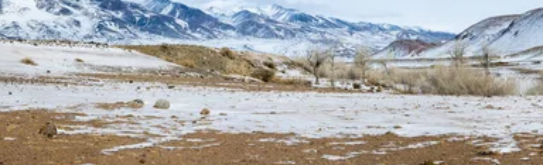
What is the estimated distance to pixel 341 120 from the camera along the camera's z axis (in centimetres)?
1611

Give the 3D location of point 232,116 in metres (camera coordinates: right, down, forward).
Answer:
(-1.11, 0.98, 16.50)

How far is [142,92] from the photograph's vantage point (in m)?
23.8

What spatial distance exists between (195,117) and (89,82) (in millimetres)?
14036

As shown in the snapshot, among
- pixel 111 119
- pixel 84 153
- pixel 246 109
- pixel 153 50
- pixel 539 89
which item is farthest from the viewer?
pixel 153 50

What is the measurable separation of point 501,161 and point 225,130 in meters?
6.80

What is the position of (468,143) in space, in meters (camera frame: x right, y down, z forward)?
(4.00, 1.24, 11.20)

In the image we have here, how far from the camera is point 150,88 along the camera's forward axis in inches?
1052

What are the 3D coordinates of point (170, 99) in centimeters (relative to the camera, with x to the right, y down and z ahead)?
(-367, 62, 2114)

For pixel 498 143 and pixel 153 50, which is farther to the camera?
pixel 153 50

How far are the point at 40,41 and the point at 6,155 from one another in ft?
153

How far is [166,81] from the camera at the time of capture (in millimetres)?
33883

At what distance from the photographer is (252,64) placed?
6537 centimetres

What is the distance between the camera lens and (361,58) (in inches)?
2821

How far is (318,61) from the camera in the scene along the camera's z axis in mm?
57953

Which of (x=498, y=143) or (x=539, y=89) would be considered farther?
(x=539, y=89)

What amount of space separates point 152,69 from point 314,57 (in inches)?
977

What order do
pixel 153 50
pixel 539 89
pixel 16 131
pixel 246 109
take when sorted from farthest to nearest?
1. pixel 153 50
2. pixel 539 89
3. pixel 246 109
4. pixel 16 131

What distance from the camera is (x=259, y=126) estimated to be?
14.5 meters

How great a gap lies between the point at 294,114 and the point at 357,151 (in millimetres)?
6940

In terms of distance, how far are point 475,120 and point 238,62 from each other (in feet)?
157

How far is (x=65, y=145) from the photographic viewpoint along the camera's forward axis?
10.5 metres
